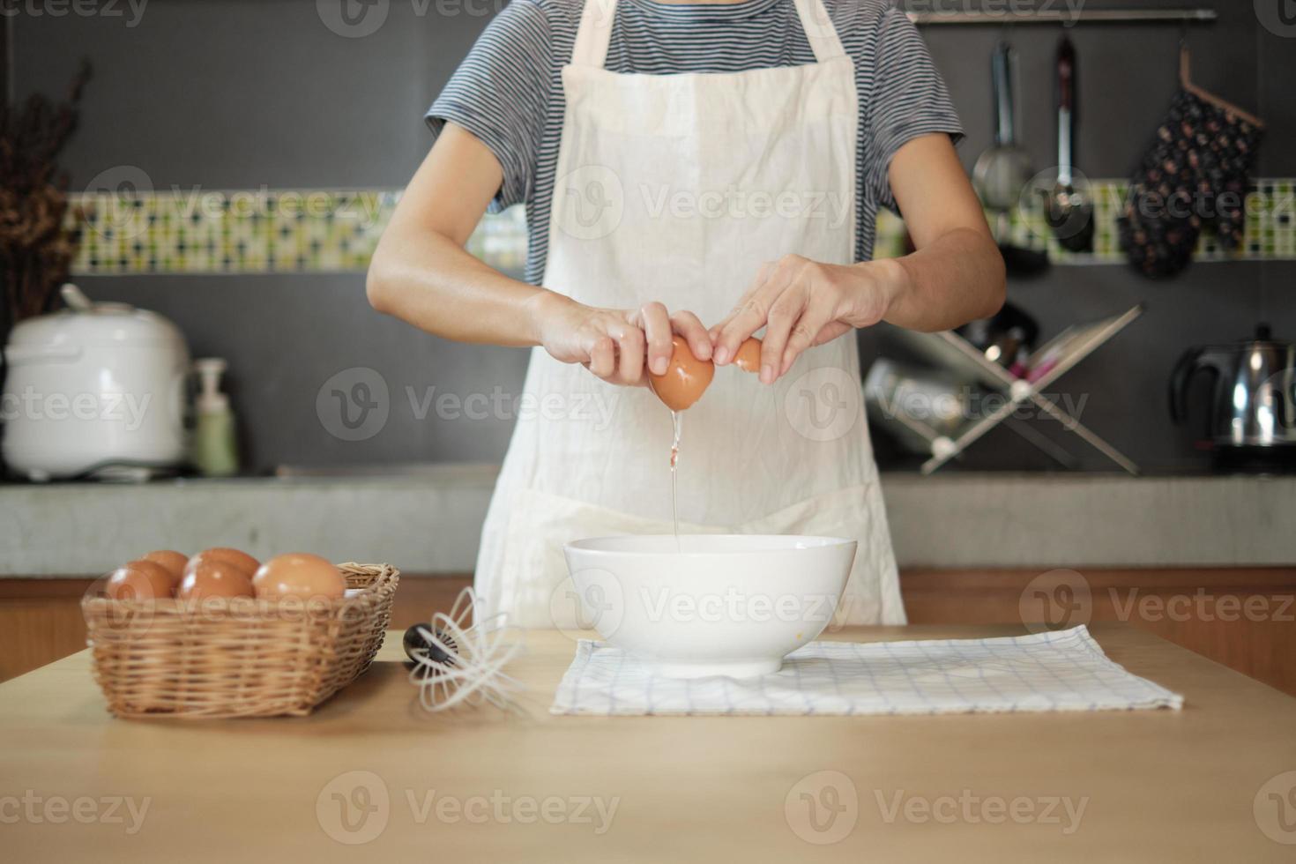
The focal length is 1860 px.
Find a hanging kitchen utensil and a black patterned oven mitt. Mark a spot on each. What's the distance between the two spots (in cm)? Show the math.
Hanging kitchen utensil: pixel (1006, 167), depth ≈ 285.0 cm
Black patterned oven mitt: pixel (1188, 185), depth ≈ 281.4 cm
Offset in the image plane ≈ 27.2 cm
Depth offset = 285.0 − 281.4 = 3.6 cm
Total distance = √(offset in the image plane² + depth offset²) = √(27.2² + 3.6²) = 27.4 cm
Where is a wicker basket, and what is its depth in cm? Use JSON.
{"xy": [237, 649], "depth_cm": 119.3}
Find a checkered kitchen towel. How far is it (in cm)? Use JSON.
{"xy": [876, 679], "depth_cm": 128.0}
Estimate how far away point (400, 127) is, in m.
2.901
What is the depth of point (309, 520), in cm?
240.9
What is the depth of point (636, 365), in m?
1.381
